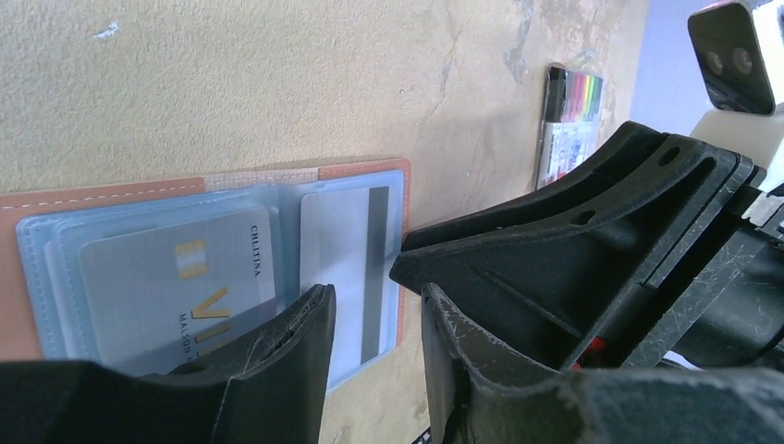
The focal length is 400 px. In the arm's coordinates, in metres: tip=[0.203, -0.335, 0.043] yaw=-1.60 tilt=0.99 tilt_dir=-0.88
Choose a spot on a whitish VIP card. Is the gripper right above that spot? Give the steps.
Whitish VIP card: at (180, 279)
Spot straight below the gripper: (333, 276)
Gap right in the image ≈ -0.059 m
Gap up in the image ≈ 0.016 m
Image right, in the arm's axes = (cos(yaw), sin(yaw)) = (cos(-1.60), sin(-1.60)) = (-0.029, -1.000)
Image up, in the arm's axes = (-sin(yaw), cos(yaw)) = (1.000, -0.029)
Move = gap right * image right + gap up * image up = -0.059 * (-0.029, -1.000) + 0.016 * (1.000, -0.029) = (0.018, 0.059) m
Goal = tip + move = (0.203, -0.335) + (0.018, 0.059) = (0.221, -0.276) m
Distance to move = sqrt(0.018^2 + 0.059^2) = 0.062 m
Lined up (within 0.02 m)? 0.062 >= 0.02, so no
